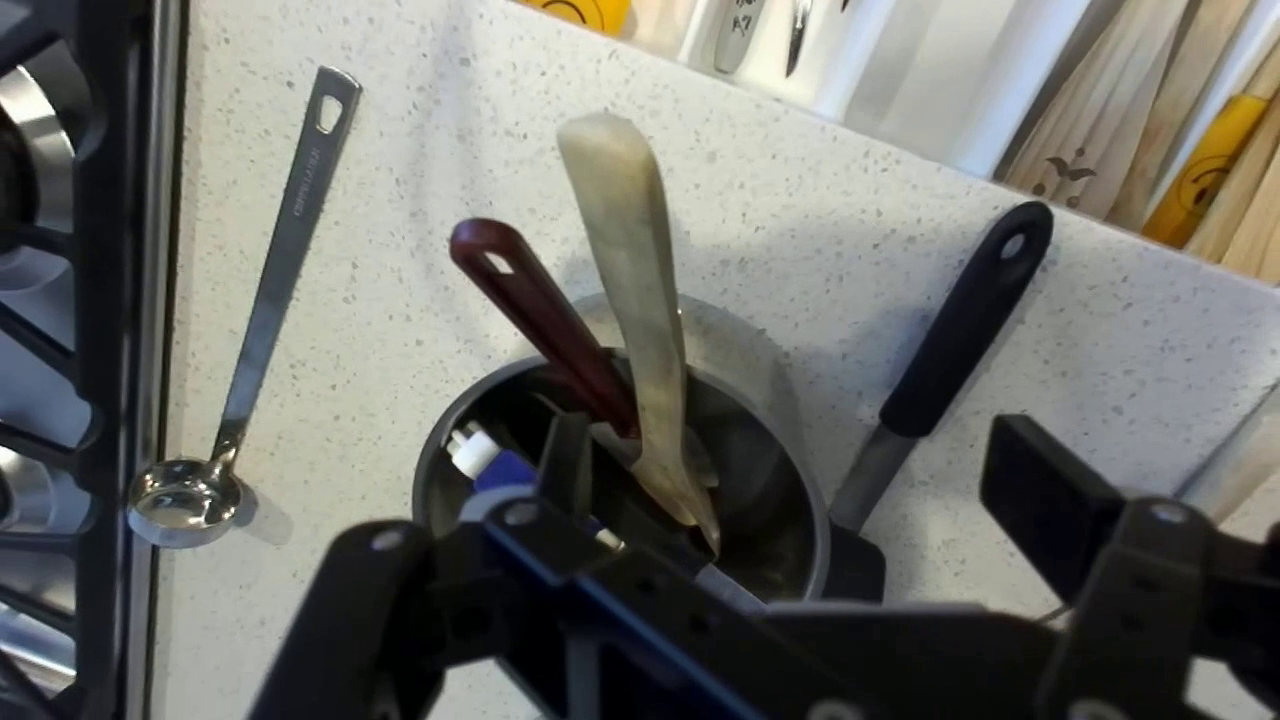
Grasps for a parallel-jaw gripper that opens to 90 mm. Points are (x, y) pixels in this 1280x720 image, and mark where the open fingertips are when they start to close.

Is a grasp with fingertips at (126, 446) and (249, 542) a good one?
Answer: Yes

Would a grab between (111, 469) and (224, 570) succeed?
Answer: No

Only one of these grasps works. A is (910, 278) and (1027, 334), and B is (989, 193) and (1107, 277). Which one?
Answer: A

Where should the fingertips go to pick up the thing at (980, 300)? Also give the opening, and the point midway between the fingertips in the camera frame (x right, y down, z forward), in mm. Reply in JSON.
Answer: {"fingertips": [[899, 328], [994, 364]], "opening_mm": 48, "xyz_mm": [144, -8, 351]}

